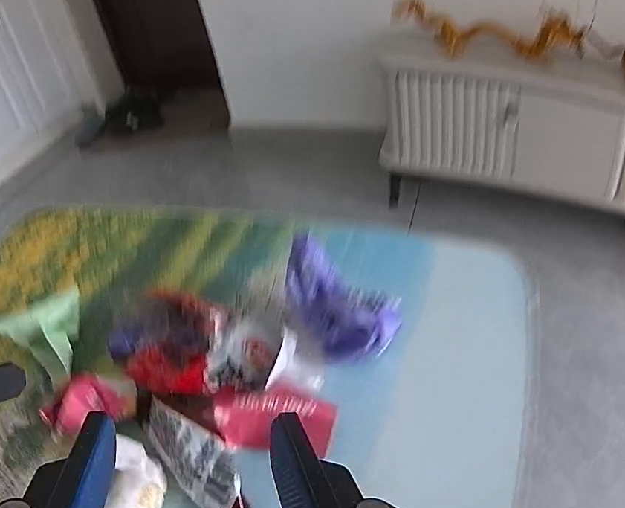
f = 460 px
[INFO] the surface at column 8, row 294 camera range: 0.38 m
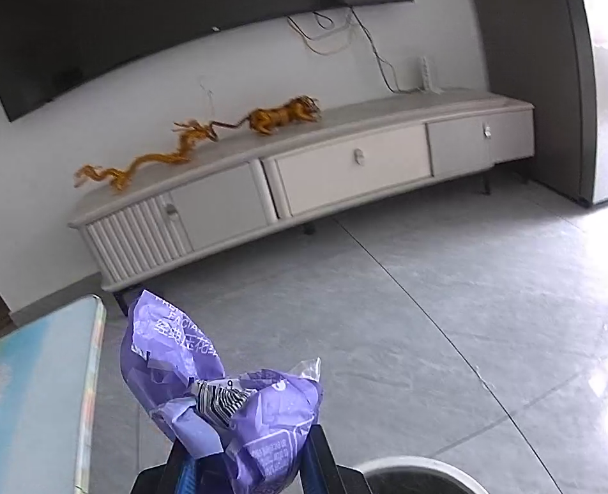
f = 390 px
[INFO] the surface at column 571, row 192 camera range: 1.39 m
